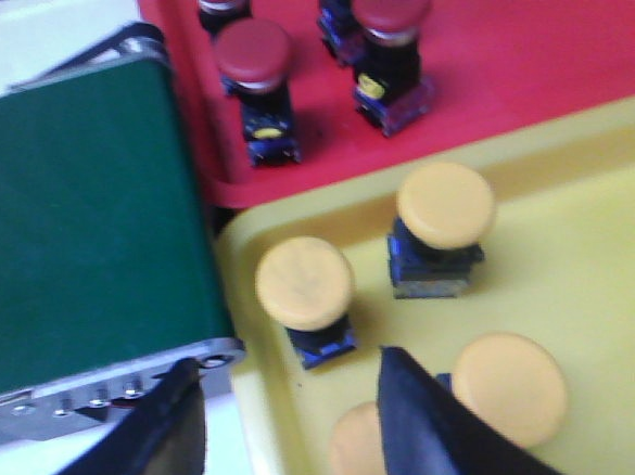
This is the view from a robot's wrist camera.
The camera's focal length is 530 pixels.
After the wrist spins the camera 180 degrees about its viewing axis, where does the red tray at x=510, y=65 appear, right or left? left
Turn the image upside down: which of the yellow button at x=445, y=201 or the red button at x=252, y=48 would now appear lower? the red button
